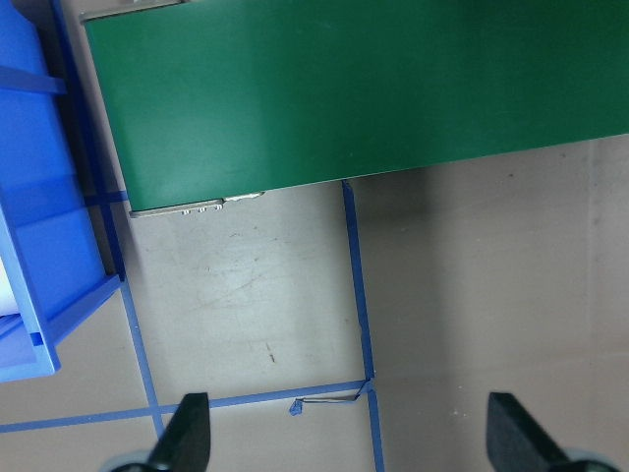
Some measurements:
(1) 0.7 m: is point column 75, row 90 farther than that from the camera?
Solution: no
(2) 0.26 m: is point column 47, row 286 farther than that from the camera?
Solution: yes
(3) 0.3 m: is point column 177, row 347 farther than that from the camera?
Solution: yes
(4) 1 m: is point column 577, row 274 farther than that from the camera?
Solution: no
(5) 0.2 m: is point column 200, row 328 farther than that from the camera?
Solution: yes
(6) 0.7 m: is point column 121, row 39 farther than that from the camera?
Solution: no
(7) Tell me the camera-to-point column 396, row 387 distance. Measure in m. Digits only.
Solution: 0.500
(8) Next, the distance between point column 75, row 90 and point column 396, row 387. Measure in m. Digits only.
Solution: 0.441
